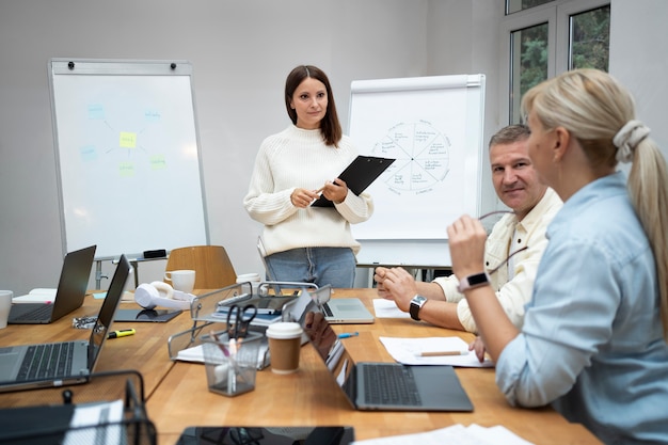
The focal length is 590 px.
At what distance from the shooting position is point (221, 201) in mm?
4223

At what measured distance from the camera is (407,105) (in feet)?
11.0

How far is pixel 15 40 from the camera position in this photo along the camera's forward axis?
12.9ft

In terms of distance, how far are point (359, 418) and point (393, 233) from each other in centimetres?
226

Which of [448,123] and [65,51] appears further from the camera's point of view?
[65,51]

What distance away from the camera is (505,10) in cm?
397

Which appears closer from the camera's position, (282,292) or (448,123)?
(282,292)

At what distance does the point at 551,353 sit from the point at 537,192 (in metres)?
0.81

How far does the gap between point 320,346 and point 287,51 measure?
3342 mm

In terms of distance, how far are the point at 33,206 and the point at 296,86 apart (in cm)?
237

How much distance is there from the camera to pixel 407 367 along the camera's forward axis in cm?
131

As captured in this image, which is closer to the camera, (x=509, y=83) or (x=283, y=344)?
(x=283, y=344)

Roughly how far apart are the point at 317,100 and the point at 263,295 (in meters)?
1.21

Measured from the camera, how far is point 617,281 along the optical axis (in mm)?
1021

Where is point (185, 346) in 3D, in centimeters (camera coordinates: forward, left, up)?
(149, 38, -31)

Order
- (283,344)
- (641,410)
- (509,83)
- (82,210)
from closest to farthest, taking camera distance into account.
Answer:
(641,410)
(283,344)
(82,210)
(509,83)

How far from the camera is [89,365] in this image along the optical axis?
1.31 metres

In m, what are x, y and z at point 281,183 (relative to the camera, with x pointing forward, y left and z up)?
(2.66, 0.24, 0.18)

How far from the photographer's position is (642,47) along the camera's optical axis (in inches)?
103

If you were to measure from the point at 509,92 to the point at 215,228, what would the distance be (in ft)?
7.41

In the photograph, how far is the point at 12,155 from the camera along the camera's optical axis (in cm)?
397

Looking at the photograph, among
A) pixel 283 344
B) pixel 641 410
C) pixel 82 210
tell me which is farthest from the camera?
pixel 82 210

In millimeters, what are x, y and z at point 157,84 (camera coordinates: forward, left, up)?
(3443, 1032, 805)
